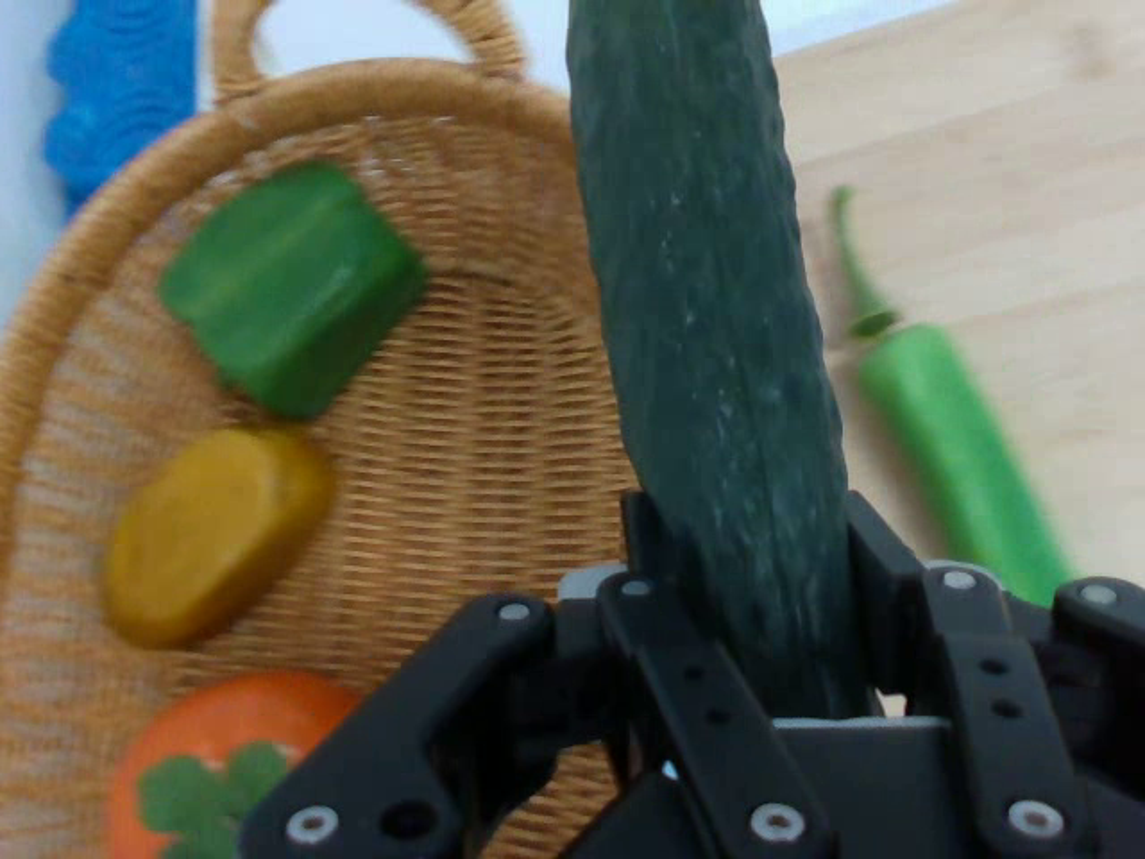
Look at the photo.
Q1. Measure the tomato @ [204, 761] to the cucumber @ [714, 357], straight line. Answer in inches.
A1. 9

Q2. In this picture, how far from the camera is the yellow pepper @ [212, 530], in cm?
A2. 35

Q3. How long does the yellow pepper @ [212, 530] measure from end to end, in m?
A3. 0.09

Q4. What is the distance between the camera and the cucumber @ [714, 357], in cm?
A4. 16

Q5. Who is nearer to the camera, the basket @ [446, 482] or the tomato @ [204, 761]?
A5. tomato

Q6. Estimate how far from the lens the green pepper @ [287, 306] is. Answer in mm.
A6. 345

